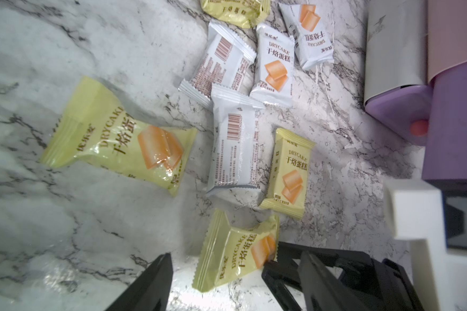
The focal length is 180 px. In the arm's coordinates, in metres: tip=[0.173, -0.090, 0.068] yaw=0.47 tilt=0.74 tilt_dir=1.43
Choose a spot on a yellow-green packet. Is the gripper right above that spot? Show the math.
Yellow-green packet: pixel (237, 250)
Where the gripper would land: (199, 234)
Offset right in the picture ≈ 0.017 m
Offset up in the picture ≈ -0.004 m
Picture right, in the arm's axes = (cos(yaw), sin(yaw)) = (cos(0.47), sin(0.47)) = (0.892, 0.453)
Picture up, in the arm's axes = (-sin(yaw), cos(yaw)) = (-0.453, 0.892)
Move = offset right × picture right + offset up × picture up = 0.017 × (0.892, 0.453) + (-0.004) × (-0.453, 0.892) = (0.017, 0.004) m
New position = tip + move = (0.173, -0.090) + (0.017, 0.004) = (0.190, -0.086) m
Length of the move = √(0.017² + 0.004²) = 0.017 m
Lined up (within 0.02 m)? 0.017 < 0.02, so yes
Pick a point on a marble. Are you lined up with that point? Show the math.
Marble: pixel (72, 228)
Where the gripper would land: (199, 234)
Offset right in the picture ≈ -0.084 m
Offset up in the picture ≈ 0.012 m
Picture right, in the arm's axes = (cos(yaw), sin(yaw)) = (cos(0.47), sin(0.47)) = (0.892, 0.453)
Picture up, in the arm's axes = (-sin(yaw), cos(yaw)) = (-0.453, 0.892)
Move = offset right × picture right + offset up × picture up = -0.084 × (0.892, 0.453) + 0.012 × (-0.453, 0.892) = (-0.080, -0.027) m
New position = tip + move = (0.173, -0.090) + (-0.080, -0.027) = (0.093, -0.117) m
Length of the move = √((-0.080)² + (-0.027)²) = 0.084 m
Lined up (within 0.02 m)? 0.084 ≥ 0.02, so no
